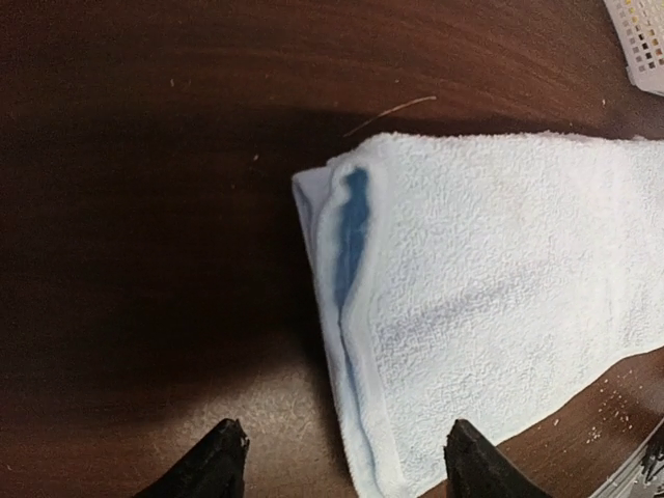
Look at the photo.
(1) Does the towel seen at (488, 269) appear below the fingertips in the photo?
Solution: No.
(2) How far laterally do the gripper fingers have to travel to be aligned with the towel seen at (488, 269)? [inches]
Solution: About 2.6 inches right.
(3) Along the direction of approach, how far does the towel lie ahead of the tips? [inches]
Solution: Roughly 2.8 inches.
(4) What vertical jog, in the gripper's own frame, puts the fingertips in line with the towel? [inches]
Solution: Roughly 0.8 inches up.
